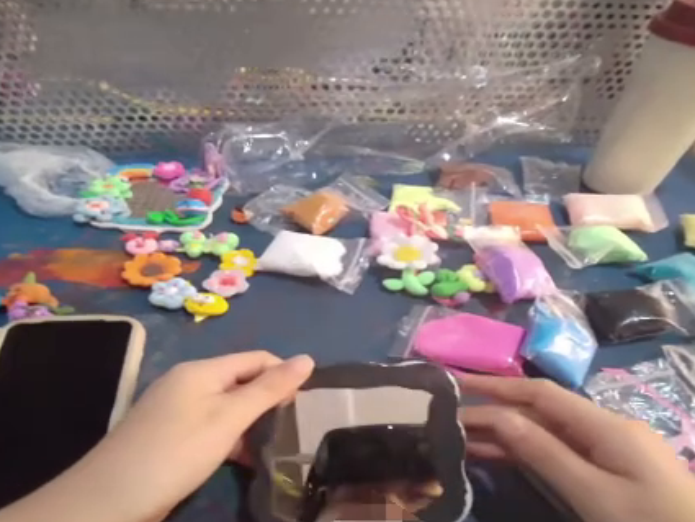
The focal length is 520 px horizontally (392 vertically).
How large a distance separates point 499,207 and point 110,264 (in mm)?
325

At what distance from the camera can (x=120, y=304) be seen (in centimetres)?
35.3

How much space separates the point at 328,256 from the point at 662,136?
308 millimetres

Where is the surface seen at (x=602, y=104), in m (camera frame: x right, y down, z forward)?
(0.249, -0.200, 0.515)

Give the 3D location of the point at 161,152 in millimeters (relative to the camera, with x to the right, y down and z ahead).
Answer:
(-189, -145, 547)

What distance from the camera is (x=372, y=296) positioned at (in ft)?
1.194

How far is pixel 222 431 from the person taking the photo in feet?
0.716

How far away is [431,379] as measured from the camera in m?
0.255

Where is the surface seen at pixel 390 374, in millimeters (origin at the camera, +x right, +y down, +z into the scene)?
(22, 76, 255)

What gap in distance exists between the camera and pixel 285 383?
249mm

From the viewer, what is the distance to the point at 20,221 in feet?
1.444

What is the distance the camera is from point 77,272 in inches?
15.16

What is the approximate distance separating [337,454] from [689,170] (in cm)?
52.1

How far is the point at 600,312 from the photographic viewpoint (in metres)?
0.343

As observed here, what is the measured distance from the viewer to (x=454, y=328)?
0.328 meters
